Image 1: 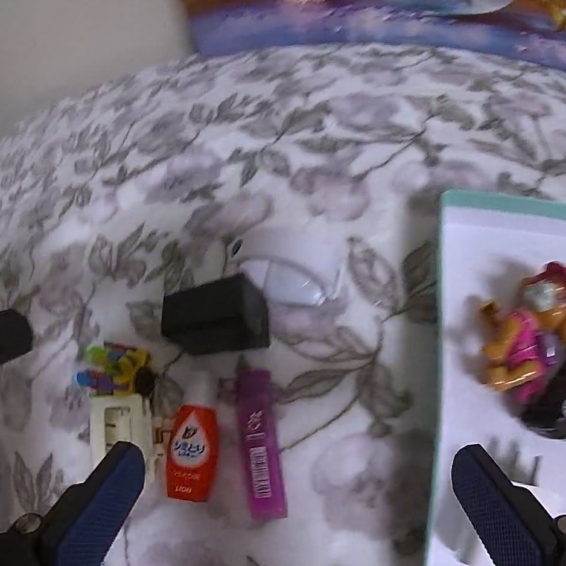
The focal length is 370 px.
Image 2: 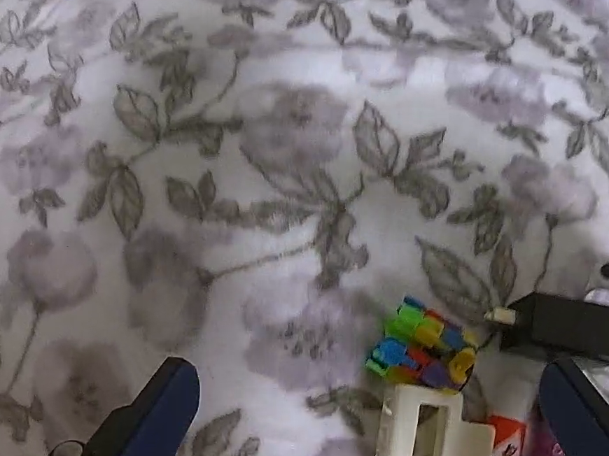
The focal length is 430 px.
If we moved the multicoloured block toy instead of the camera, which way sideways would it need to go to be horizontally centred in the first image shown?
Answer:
Right
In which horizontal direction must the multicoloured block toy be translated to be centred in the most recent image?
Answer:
Left
